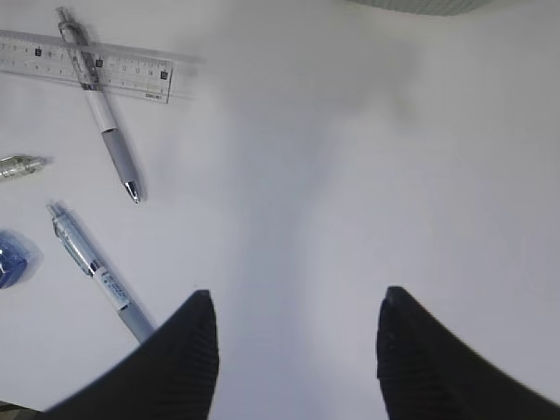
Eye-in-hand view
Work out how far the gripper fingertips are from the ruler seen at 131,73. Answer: The ruler seen at 131,73 is 26.0 centimetres away.
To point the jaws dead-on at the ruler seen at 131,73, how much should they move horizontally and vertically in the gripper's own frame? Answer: Move the gripper 11.0 centimetres to the left and 2.4 centimetres up.
